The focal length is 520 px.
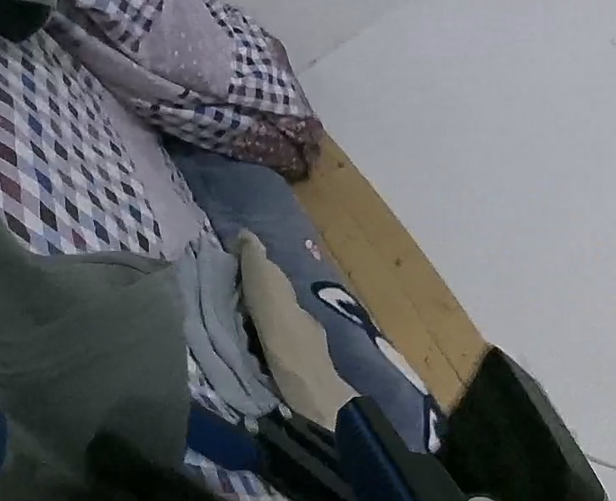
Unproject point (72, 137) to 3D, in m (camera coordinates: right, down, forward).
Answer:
(-0.288, -0.144, 0.592)

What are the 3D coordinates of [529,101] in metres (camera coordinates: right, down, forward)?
(0.693, -0.436, 1.433)

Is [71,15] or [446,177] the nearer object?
[71,15]

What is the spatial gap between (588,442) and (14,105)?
1255 mm

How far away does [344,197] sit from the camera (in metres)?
1.431

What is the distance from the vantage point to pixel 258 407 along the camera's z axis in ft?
1.871

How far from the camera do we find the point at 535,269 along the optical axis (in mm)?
1233

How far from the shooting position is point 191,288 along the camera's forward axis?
2.031 feet

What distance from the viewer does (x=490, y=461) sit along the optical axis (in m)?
0.158

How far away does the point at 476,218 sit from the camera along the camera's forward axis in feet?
4.397

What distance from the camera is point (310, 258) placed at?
3.693ft

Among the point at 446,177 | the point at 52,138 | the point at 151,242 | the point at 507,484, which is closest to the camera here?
the point at 507,484

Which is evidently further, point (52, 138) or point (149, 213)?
point (149, 213)

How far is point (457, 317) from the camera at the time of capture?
1.203m

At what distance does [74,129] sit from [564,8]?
167.9 cm

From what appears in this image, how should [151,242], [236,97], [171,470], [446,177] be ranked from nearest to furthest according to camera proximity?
[171,470] → [151,242] → [236,97] → [446,177]

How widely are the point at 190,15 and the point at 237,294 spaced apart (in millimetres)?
629

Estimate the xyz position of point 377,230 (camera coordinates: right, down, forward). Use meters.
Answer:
(0.183, -0.053, 1.360)

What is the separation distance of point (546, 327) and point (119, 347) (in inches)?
47.03

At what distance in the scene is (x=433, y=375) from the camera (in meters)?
1.148

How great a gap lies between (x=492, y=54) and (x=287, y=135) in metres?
0.794

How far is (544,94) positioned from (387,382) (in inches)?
41.92
